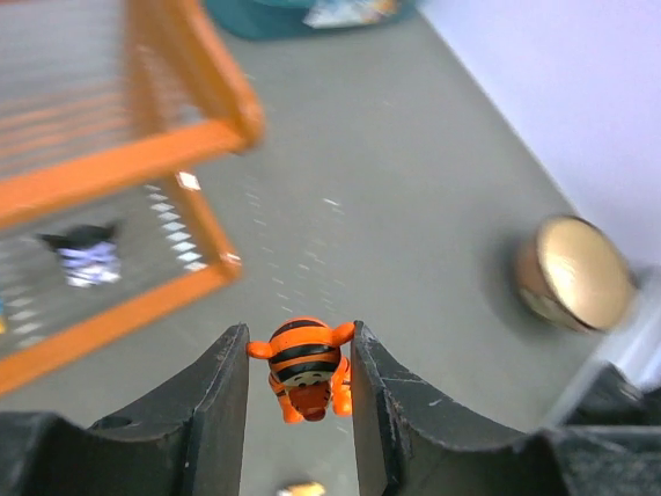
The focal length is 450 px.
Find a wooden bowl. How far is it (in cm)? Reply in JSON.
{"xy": [574, 281], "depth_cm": 48.3}
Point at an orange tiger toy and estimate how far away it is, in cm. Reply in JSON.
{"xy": [309, 367], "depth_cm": 14.1}
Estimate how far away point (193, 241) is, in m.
0.388
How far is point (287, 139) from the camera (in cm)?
47.0
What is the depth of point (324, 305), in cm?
42.0
